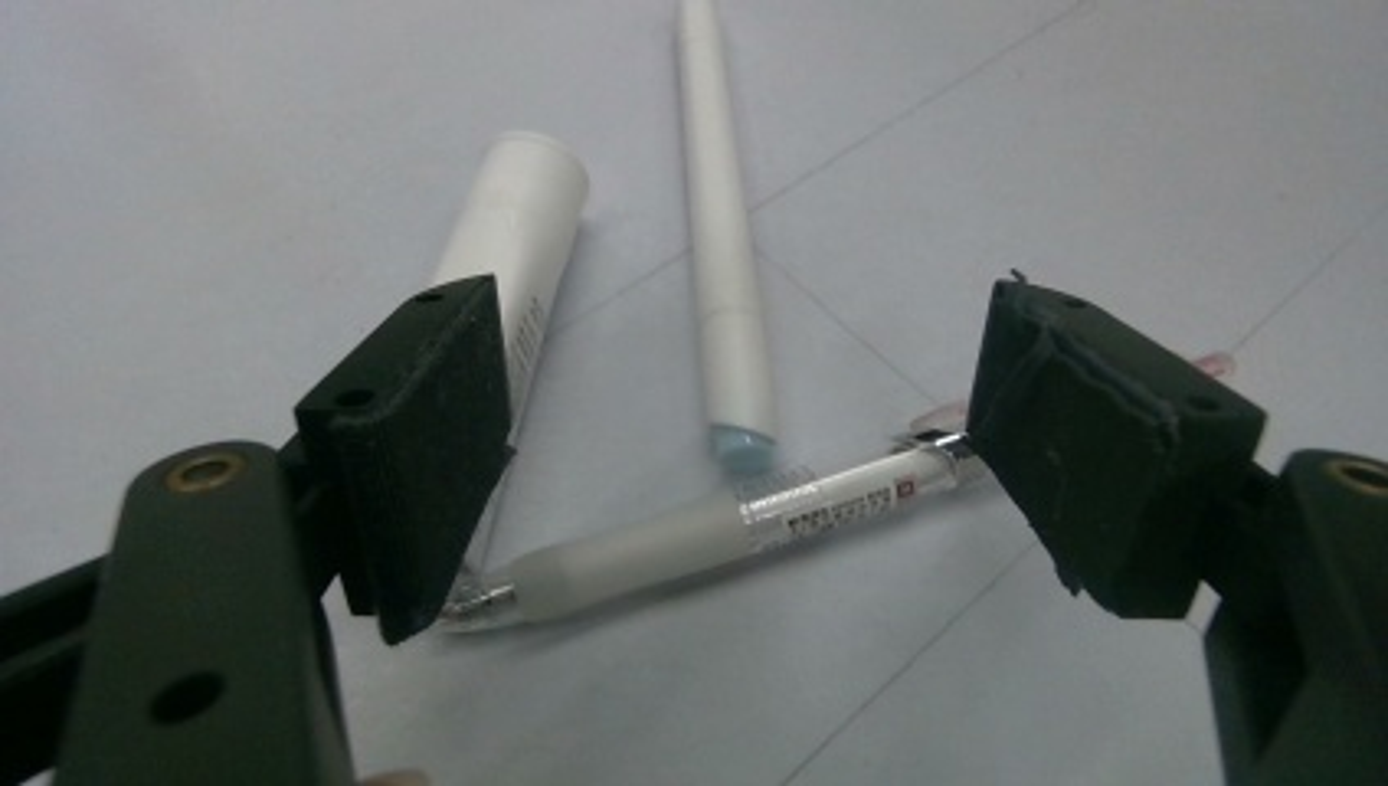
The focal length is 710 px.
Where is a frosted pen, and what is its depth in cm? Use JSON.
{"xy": [721, 532], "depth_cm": 11.8}
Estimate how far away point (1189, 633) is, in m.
0.113
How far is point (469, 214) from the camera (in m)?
0.142
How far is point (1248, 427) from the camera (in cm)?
7.0
